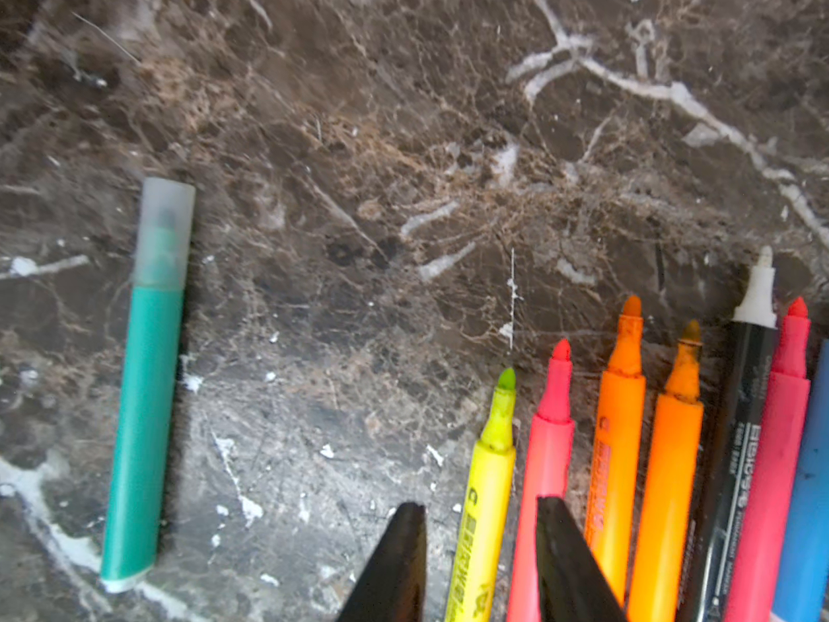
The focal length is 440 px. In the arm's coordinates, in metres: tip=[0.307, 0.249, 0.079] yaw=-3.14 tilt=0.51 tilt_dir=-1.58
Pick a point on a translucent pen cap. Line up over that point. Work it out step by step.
Translucent pen cap: at (162, 250)
Going straight down, the gripper lands at: (480, 437)
Gap right in the image ≈ -0.111 m
Gap up in the image ≈ 0.059 m
Image right, in the arm's axes = (cos(yaw), sin(yaw)) = (cos(-3.14), sin(-3.14)) = (-1.000, -0.002)
Image up, in the arm's axes = (-sin(yaw), cos(yaw)) = (0.002, -1.000)
Move = gap right × image right + gap up × image up = -0.111 × (-1.000, -0.002) + 0.059 × (0.002, -1.000) = (0.111, -0.059) m
New position = tip + move = (0.307, 0.249) + (0.111, -0.059) = (0.418, 0.190) m
Distance to move = √(0.111² + (-0.059)²) = 0.126 m
Lined up already (within 0.02 m)? 0.126 ≥ 0.02, so no
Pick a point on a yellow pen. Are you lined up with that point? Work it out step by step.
Yellow pen: at (483, 517)
Going straight down, the gripper lands at: (480, 437)
Gap right in the image ≈ 0.002 m
Gap up in the image ≈ -0.025 m
Image right, in the arm's axes = (cos(yaw), sin(yaw)) = (cos(-3.14), sin(-3.14)) = (-1.000, -0.002)
Image up, in the arm's axes = (-sin(yaw), cos(yaw)) = (0.002, -1.000)
Move = gap right × image right + gap up × image up = 0.002 × (-1.000, -0.002) + (-0.025) × (0.002, -1.000) = (-0.002, 0.025) m
New position = tip + move = (0.307, 0.249) + (-0.002, 0.025) = (0.305, 0.274) m
Distance to move = √((-0.002)² + 0.025²) = 0.025 m
Lined up (within 0.02 m)? 0.025 ≥ 0.02, so no
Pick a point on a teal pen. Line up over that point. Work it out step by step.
Teal pen: at (148, 377)
Going straight down, the gripper lands at: (480, 437)
Gap right in the image ≈ -0.114 m
Gap up in the image ≈ 0.018 m
Image right, in the arm's axes = (cos(yaw), sin(yaw)) = (cos(-3.14), sin(-3.14)) = (-1.000, -0.002)
Image up, in the arm's axes = (-sin(yaw), cos(yaw)) = (0.002, -1.000)
Move = gap right × image right + gap up × image up = -0.114 × (-1.000, -0.002) + 0.018 × (0.002, -1.000) = (0.114, -0.018) m
New position = tip + move = (0.307, 0.249) + (0.114, -0.018) = (0.421, 0.231) m
Distance to move = √(0.114² + (-0.018)²) = 0.115 m
Lined up already (within 0.02 m)? 0.115 ≥ 0.02, so no
